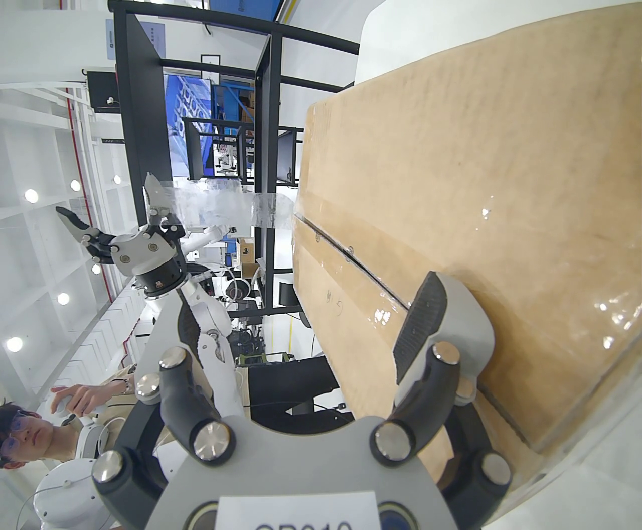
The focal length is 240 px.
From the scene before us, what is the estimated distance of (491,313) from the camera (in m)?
0.09

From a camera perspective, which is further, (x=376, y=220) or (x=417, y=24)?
(x=417, y=24)

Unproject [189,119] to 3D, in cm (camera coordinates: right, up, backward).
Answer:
(-69.6, 79.9, -130.6)

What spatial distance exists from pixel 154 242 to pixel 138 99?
1.561ft

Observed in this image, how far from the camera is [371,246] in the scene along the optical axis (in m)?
0.15

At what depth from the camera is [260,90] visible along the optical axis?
0.79 m

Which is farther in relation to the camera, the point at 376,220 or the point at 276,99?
the point at 276,99

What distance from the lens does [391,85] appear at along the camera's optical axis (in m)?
0.13

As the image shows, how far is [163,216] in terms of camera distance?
1.039 ft

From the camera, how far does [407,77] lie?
0.395 feet

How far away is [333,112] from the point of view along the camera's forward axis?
0.633 ft

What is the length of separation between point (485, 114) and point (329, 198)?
120 millimetres

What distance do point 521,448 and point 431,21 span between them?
454mm

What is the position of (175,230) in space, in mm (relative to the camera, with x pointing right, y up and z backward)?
(-195, 45, -338)

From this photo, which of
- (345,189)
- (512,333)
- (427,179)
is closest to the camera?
(512,333)

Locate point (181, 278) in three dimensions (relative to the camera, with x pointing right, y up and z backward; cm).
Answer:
(-19.6, -2.4, -35.8)

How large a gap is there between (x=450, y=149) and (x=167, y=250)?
1.145 feet

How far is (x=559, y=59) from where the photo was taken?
0.07 m

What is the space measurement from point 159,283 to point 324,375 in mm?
763

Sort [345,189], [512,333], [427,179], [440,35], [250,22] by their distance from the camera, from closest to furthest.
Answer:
[512,333], [427,179], [345,189], [440,35], [250,22]

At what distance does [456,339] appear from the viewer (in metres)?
0.07

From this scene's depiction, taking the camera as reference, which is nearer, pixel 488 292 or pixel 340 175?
pixel 488 292

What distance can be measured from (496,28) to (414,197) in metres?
0.27
